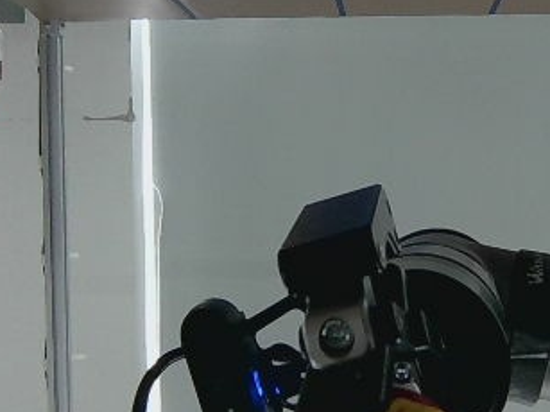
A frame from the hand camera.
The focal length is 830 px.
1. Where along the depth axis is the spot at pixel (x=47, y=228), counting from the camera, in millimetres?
Close to 1366 mm.
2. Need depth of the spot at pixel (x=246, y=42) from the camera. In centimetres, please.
About 237.7 cm from the camera.
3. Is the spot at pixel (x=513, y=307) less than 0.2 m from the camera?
nope
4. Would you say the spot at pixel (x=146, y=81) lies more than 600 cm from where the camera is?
nope
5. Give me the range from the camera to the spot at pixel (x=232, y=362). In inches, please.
Close to 13.5 in.
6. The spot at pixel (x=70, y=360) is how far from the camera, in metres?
1.384 m, roughly.
